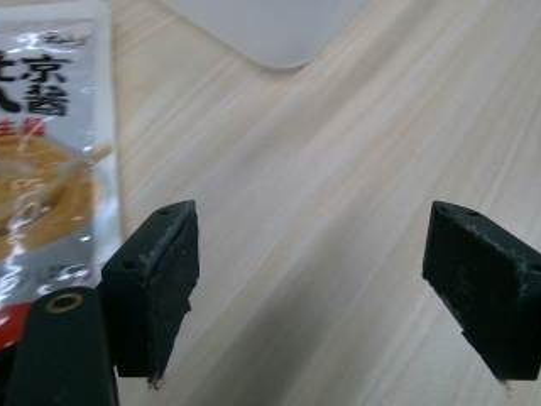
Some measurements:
Operator: Estimate depth: the spot at pixel x=511, y=320. Tell me briefly.
Robot: Depth: 6.6 centimetres.
Operator: Estimate depth: the spot at pixel x=491, y=301. Tell me briefly.
Robot: Depth: 7.1 centimetres.
Operator: Estimate depth: the container located at x=278, y=29. Tell me briefly.
Robot: Depth: 19.8 centimetres.
Operator: Estimate depth: the spot at pixel x=352, y=340. Tell me briefly.
Robot: Depth: 13.7 centimetres.
Operator: Estimate depth: the spot at pixel x=413, y=259. Tell me briefly.
Robot: Depth: 15.2 centimetres.
Operator: Estimate depth: the spot at pixel x=202, y=288. Tell me briefly.
Robot: Depth: 14.3 centimetres.
Operator: Which one is closer up, the spot at pixel x=36, y=60 or the spot at pixel x=183, y=249? Tell me briefly.
Robot: The spot at pixel x=183, y=249, by the look of it.
